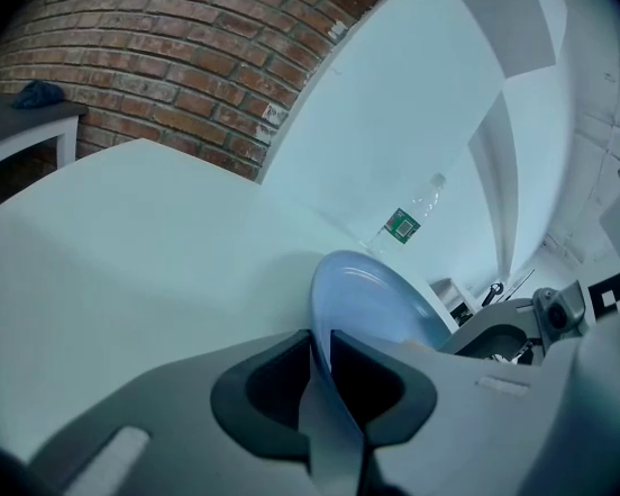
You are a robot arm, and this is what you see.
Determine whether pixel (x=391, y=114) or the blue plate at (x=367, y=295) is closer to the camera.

the blue plate at (x=367, y=295)

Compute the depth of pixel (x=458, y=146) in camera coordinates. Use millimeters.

340 mm

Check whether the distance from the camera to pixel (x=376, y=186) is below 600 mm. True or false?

true

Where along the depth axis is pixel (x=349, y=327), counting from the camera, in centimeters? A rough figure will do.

16 cm

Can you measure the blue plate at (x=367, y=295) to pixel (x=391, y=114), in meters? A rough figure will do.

0.37 m

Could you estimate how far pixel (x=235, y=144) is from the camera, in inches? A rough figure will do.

17 in

